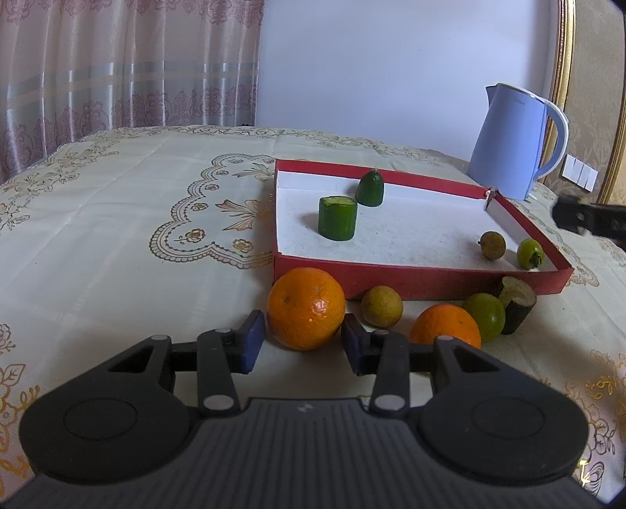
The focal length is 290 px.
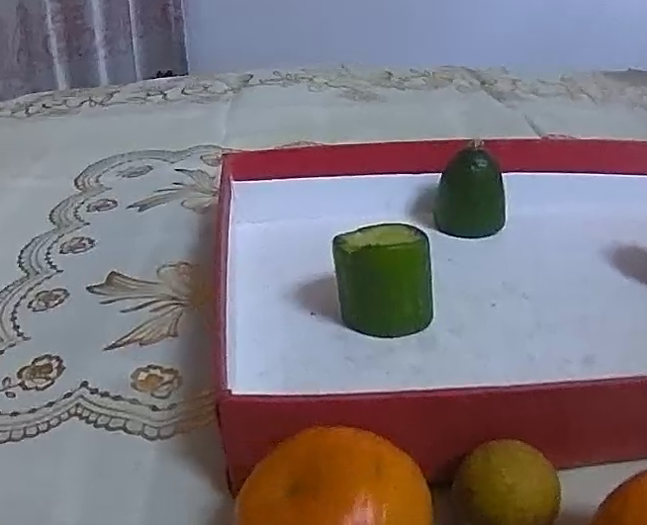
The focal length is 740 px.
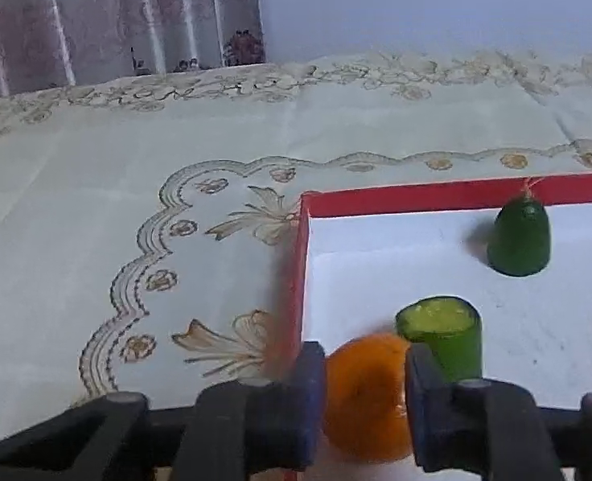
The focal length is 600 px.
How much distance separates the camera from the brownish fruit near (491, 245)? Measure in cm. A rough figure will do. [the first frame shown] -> About 25 cm
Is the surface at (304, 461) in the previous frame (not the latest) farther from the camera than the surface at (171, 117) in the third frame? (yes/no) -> No
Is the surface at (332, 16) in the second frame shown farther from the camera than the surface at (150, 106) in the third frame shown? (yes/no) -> Yes
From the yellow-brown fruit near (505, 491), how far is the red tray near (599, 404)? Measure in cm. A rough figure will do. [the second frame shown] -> About 4 cm
